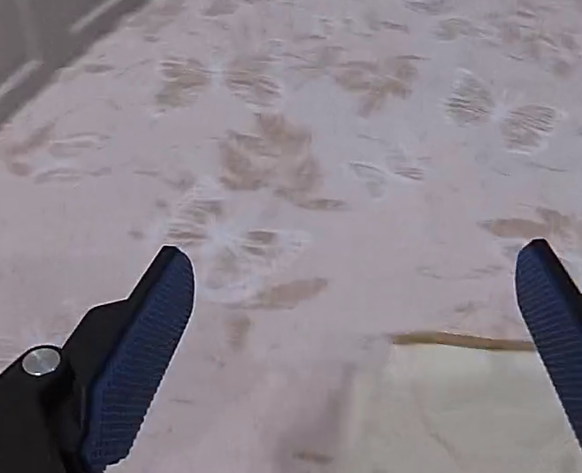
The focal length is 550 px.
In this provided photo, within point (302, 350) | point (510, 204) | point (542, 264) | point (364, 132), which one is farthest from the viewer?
point (364, 132)

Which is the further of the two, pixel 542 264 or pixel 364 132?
pixel 364 132

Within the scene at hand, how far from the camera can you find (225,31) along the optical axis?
59.5cm

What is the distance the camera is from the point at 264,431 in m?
0.317

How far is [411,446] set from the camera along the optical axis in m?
0.309

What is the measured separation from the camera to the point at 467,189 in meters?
0.448

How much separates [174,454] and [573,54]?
2.041 feet

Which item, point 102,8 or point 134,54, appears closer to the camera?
point 134,54

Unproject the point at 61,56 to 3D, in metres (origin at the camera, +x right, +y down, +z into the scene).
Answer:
(-0.609, -0.434, 1.273)

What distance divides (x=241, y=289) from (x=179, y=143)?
16.2 cm

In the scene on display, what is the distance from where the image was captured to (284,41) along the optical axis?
0.585 m

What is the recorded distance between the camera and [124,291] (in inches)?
14.79

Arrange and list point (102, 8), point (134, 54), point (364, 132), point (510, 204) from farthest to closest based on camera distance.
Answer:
point (102, 8), point (134, 54), point (364, 132), point (510, 204)

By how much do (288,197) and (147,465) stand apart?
237 mm

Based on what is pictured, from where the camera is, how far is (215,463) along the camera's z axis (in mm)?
301

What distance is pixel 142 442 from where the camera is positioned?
1.003ft

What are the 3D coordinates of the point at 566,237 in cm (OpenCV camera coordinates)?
(22.6, 1.0, 41.2)

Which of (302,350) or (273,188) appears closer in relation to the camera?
(302,350)

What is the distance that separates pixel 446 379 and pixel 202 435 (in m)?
0.153

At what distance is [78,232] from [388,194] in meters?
0.252

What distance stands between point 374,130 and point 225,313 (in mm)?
231

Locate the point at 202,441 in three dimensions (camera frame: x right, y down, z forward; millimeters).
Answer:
(-54, 125, 310)

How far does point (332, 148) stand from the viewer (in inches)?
18.79
